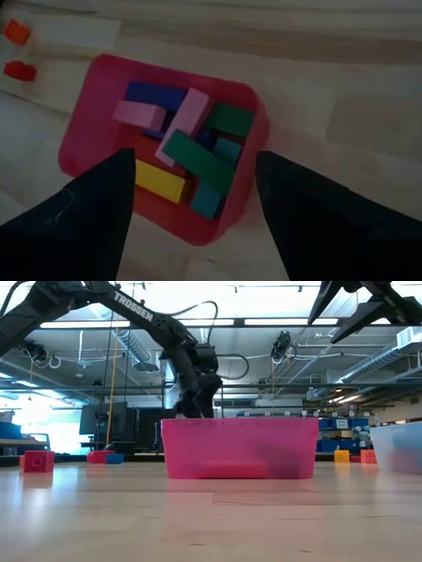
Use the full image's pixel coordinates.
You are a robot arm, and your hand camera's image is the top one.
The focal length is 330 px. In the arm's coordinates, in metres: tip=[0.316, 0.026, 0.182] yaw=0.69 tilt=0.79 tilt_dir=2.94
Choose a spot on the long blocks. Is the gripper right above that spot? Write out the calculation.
Long blocks: pixel (183, 128)
Going straight down, the gripper lands at: (306, 172)
Offset right in the picture ≈ -0.098 m
Offset up in the picture ≈ 0.041 m
Picture right, in the arm's axes = (cos(yaw), sin(yaw)) = (cos(0.69), sin(0.69)) = (0.771, 0.637)
Picture up, in the arm's axes = (-sin(yaw), cos(yaw)) = (-0.637, 0.771)
Move = offset right × picture right + offset up × picture up = -0.098 × (0.771, 0.637) + 0.041 × (-0.637, 0.771) = (-0.102, -0.031) m
Goal = tip + move = (0.316, 0.026) + (-0.102, -0.031) = (0.214, -0.005) m
Distance to move = √((-0.102)² + (-0.031)²) = 0.107 m
Lined up (within 0.02 m)? 0.107 ≥ 0.02, so no
